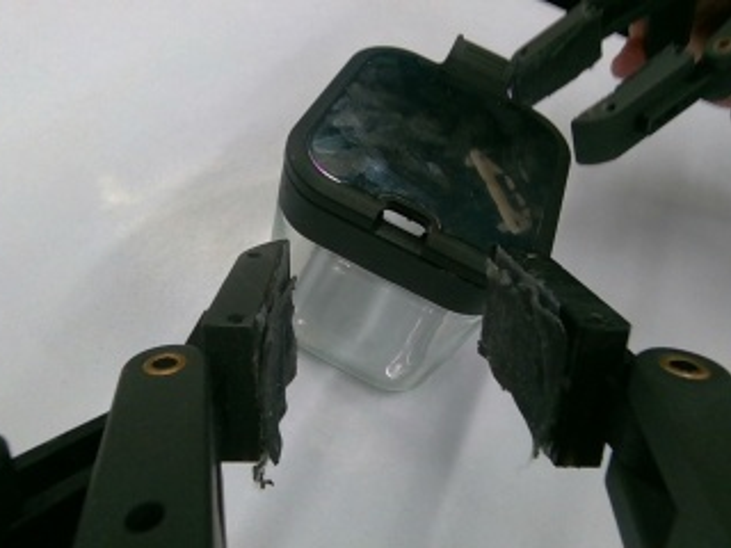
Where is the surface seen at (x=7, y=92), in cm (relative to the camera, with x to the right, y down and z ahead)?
(-16.9, -8.6, 22.2)

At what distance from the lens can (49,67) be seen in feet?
0.779

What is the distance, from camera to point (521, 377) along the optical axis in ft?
0.298

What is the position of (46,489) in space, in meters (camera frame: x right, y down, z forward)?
(-0.042, 0.028, 0.062)

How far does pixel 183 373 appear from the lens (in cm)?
6.8

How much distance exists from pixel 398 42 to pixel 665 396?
318 millimetres

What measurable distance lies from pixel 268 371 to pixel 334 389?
106 mm

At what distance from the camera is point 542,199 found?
0.471ft

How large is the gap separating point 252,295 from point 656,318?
23.1cm

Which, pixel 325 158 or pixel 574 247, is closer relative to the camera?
pixel 325 158

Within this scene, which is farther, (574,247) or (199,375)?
(574,247)

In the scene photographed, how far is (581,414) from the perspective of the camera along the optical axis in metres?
0.078

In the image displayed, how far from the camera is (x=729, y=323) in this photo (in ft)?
0.848

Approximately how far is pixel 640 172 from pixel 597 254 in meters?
0.092

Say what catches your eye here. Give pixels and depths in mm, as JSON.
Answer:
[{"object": "dark lid", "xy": [428, 147], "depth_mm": 143}]

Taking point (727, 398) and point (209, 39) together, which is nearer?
point (727, 398)

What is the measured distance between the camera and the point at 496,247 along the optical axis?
10.3 centimetres

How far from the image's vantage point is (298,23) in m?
0.315
